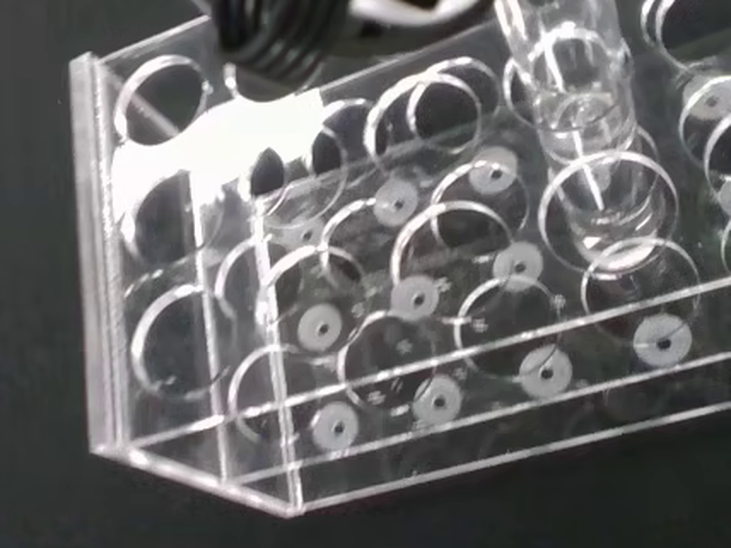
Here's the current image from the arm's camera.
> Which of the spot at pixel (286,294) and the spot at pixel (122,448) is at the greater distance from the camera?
the spot at pixel (286,294)
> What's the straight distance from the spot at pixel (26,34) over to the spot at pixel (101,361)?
17.3 centimeters
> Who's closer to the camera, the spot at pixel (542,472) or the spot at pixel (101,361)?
the spot at pixel (101,361)
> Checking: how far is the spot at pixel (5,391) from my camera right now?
27.2 centimeters
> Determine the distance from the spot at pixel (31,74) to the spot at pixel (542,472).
19.1 centimeters
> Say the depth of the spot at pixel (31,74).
30.7 centimeters
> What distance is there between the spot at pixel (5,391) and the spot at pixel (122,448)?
11.6 centimeters
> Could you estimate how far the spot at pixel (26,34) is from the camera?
31.3 centimeters
